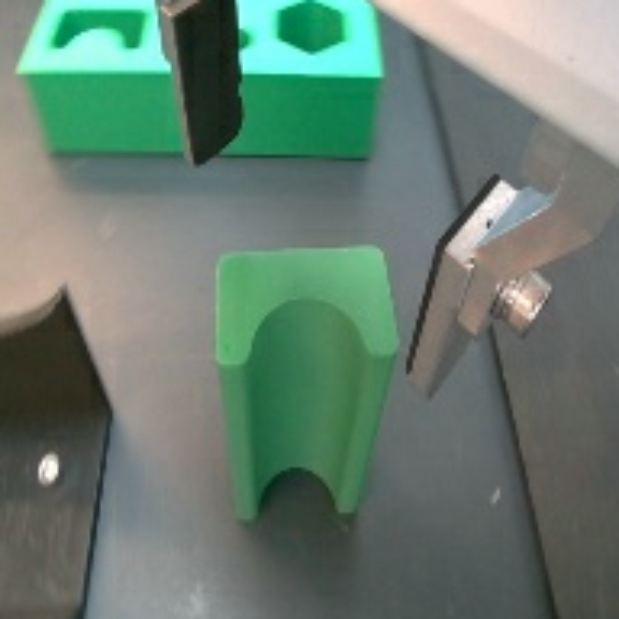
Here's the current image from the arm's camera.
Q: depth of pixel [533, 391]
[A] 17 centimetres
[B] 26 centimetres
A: B
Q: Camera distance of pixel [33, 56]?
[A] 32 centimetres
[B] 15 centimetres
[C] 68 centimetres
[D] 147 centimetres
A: A
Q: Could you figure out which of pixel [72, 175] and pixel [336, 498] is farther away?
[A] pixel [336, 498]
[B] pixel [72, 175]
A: B
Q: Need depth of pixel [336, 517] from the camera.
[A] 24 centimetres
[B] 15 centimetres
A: A
